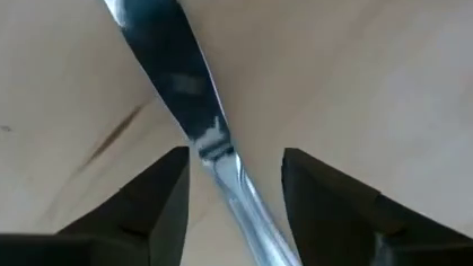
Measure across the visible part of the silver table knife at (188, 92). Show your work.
Real size ≈ 1.6 cm
Edge pixels: (165, 105), (211, 81)
Apparent size = √((211 - 165)² + (105 - 81)²) = 52 px
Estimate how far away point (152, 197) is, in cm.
7.2
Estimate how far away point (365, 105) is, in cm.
12.4
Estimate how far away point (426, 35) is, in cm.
11.9
